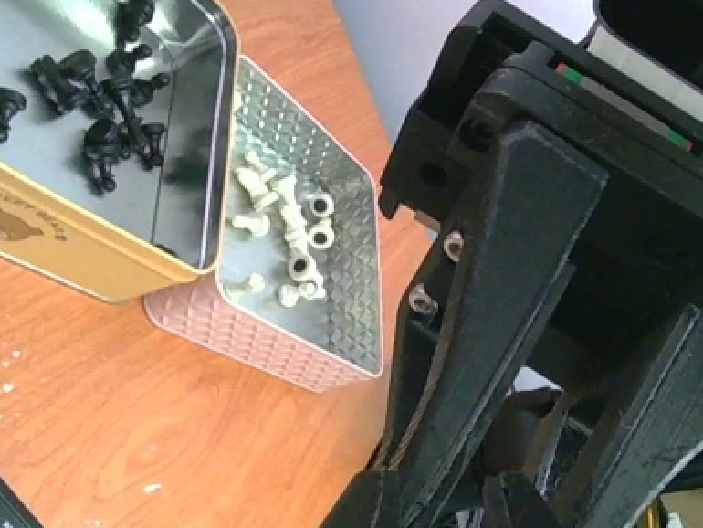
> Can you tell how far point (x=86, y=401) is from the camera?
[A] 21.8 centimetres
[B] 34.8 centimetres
B
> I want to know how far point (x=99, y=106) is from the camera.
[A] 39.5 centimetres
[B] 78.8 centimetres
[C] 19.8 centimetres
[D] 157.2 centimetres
A
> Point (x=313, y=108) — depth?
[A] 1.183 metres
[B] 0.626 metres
B
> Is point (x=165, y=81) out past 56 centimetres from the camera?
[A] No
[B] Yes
A
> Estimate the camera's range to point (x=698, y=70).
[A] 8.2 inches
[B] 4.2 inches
B
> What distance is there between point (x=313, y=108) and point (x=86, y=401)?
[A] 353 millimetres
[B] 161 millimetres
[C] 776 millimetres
A
